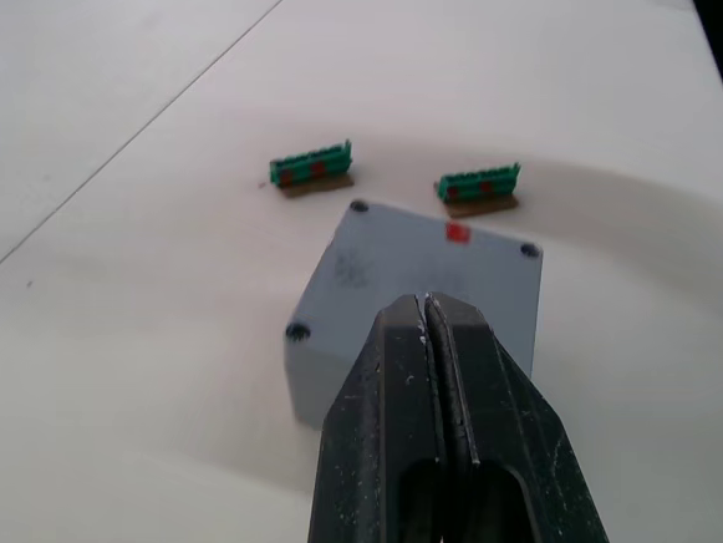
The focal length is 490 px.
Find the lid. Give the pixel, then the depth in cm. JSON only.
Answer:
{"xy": [431, 272], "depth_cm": 15.1}

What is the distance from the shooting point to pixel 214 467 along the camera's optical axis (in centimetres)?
15.6

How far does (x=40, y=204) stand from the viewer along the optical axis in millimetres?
237

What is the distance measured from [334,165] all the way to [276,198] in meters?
0.035

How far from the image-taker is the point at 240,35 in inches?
14.01

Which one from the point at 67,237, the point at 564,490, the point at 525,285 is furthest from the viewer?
the point at 67,237

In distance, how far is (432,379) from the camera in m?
0.067

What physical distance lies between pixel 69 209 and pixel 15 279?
44mm

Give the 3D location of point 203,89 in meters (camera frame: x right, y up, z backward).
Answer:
(-0.100, 0.115, -0.309)

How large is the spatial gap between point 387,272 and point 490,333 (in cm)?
8.2

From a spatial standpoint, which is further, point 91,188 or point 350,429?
point 91,188

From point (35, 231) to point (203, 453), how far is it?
0.143 metres

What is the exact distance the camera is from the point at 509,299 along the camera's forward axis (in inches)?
5.81

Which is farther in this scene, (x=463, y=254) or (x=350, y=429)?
(x=463, y=254)

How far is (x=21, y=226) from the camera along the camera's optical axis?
0.227m

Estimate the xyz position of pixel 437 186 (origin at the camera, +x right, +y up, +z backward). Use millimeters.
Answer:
(41, 46, -261)

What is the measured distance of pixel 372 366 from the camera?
0.226ft

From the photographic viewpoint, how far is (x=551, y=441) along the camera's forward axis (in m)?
0.061
